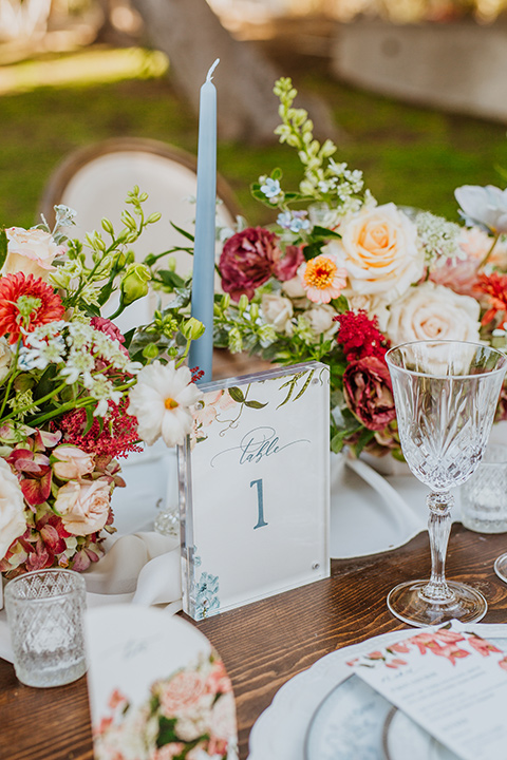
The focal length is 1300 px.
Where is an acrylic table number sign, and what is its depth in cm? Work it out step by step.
Location: (255, 489)
Endpoints: (227, 609), (282, 368)
Size in pixels = √((282 - 227)² + (609 - 368)²) = 247 px
Physical size ≈ 17.5 cm
Depth = focal length · physical size / size in pixels = 1300 · 17.5 / 247 = 92.1 cm
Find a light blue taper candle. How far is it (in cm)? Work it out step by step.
Location: (204, 229)
Endpoints: (201, 381), (217, 61)
Size in pixels = √((217 - 201)² + (381 - 61)²) = 320 px
Physical size ≈ 22.8 cm
Depth = focal length · physical size / size in pixels = 1300 · 22.8 / 320 = 92.6 cm
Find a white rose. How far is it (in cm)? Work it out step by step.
Location: (378, 252)
Endpoints: (364, 207), (393, 300)
Size in pixels = √((393 - 364)² + (300 - 207)²) = 97 px
Physical size ≈ 7.8 cm
Depth = focal length · physical size / size in pixels = 1300 · 7.8 / 97 = 104.5 cm
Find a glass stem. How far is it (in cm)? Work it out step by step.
Location: (438, 545)
Endpoints: (437, 601), (440, 491)
Size in pixels = √((440 - 437)² + (601 - 491)²) = 110 px
Physical size ≈ 7.8 cm
Depth = focal length · physical size / size in pixels = 1300 · 7.8 / 110 = 92.2 cm
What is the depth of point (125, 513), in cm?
107.6
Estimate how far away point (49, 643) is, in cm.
83.3
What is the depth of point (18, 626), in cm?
82.7
